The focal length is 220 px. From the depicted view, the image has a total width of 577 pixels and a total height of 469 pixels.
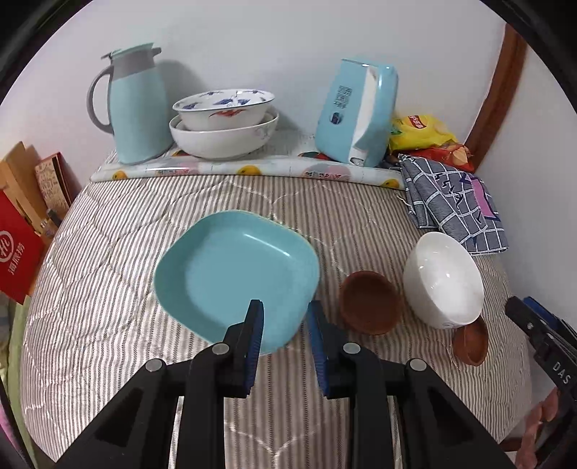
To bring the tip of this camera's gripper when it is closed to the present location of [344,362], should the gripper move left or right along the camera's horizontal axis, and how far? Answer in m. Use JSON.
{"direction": "right", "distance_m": 0.022}

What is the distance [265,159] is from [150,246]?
0.723 ft

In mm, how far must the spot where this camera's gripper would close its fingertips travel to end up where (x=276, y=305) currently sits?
83

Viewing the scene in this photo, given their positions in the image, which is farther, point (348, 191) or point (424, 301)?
point (348, 191)

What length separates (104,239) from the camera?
0.797 ft

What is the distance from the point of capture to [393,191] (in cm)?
36.3

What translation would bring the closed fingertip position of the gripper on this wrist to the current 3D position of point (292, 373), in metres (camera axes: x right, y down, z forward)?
(0.007, 0.080, 0.054)

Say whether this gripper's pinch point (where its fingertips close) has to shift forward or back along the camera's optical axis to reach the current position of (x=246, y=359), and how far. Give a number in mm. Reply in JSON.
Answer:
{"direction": "back", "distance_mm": 58}

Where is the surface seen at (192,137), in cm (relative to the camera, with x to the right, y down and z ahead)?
(-13.4, -16.3, 27.1)

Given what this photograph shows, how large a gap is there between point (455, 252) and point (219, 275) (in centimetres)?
29.4

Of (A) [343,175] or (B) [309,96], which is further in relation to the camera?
(B) [309,96]

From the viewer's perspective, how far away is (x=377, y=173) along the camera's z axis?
338 mm

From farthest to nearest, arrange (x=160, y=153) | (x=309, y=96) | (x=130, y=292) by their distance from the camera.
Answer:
(x=309, y=96)
(x=160, y=153)
(x=130, y=292)

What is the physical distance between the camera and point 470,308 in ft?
0.617

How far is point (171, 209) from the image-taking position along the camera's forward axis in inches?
11.18

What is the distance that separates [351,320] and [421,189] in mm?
249

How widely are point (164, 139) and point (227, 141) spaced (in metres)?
0.177

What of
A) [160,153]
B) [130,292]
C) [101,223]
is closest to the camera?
[130,292]

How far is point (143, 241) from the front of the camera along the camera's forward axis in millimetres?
248

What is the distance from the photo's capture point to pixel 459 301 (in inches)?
8.32

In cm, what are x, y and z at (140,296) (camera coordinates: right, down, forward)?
(-16.3, 5.2, 20.8)

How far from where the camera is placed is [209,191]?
0.309 meters

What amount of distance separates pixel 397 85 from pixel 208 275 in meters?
0.351

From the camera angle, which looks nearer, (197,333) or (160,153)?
(197,333)

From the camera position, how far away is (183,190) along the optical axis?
307 millimetres

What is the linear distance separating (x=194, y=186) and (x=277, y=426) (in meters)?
0.332

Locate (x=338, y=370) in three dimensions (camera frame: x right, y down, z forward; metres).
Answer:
(0.019, 0.042, 0.068)
